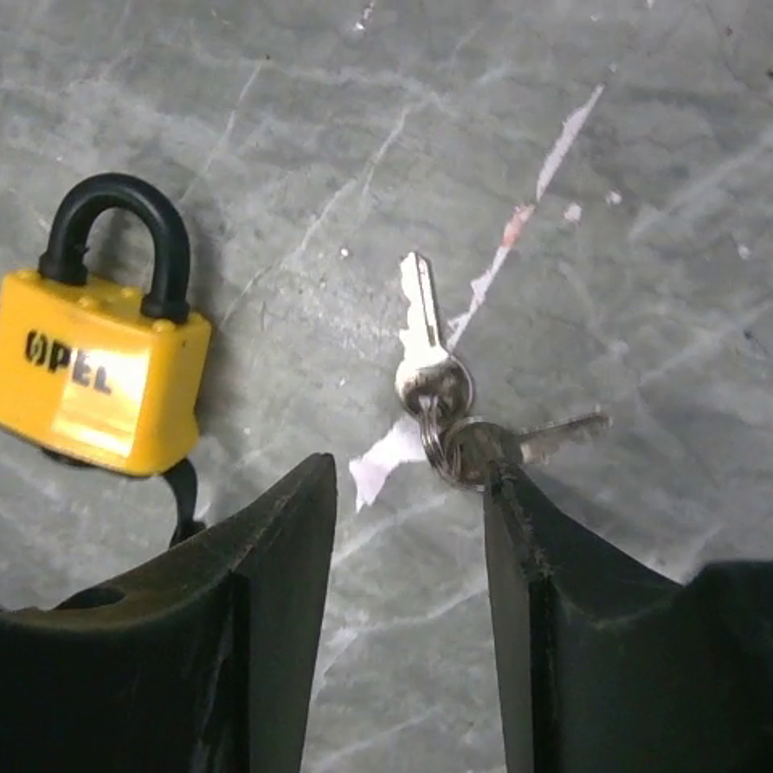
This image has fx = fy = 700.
1. If a gradient fades the image to black at its top edge, which of the black shackle or the key @ (479, 443) would be dimmed more?
the black shackle
2. If this photo were flipped left-to-right, would the key @ (479, 443) be to the right or left of the black shackle?
left
3. Suppose each object is pasted where the other one was. Is the yellow padlock now to the right or left of the key @ (479, 443)?
right
4. Sorting detections by x ascending, would the yellow padlock come before or after an object sitting exactly at the image centre?
before
